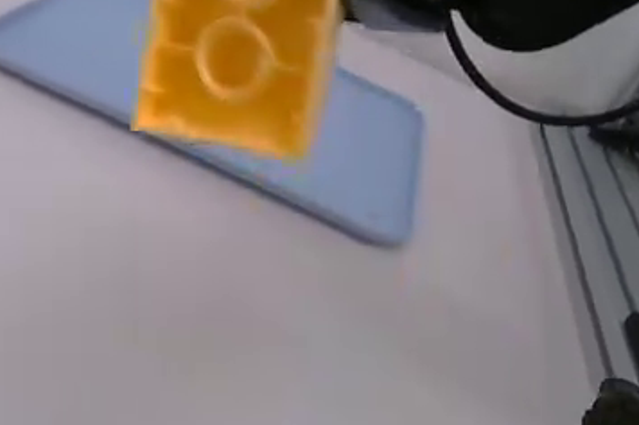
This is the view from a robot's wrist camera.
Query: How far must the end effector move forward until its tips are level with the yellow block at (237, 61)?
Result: 41 millimetres
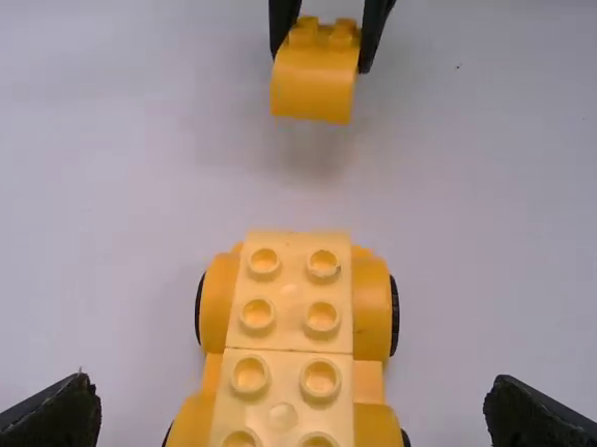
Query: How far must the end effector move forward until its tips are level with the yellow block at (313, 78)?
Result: 98 millimetres
